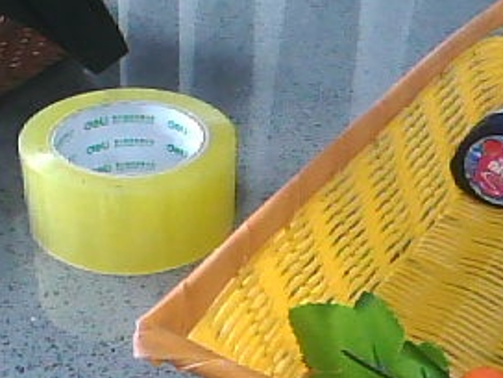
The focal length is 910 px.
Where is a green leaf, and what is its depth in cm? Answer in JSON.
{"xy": [368, 369], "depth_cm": 32.4}
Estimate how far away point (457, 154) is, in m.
0.484
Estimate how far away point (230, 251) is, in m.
0.333
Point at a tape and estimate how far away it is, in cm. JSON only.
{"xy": [163, 212], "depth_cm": 44.3}
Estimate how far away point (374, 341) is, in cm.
32.5
